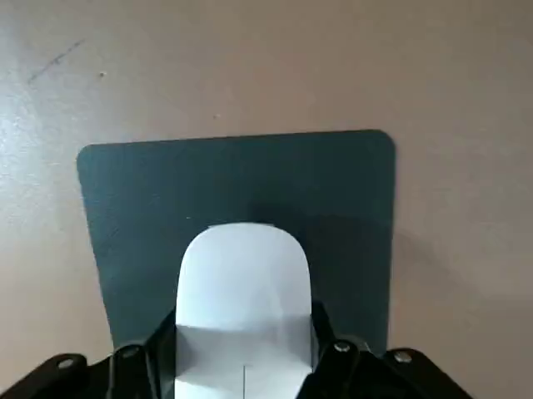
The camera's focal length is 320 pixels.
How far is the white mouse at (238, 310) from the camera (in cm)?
13.1
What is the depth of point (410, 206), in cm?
15.6
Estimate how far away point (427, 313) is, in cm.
16.9
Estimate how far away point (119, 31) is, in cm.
14.9
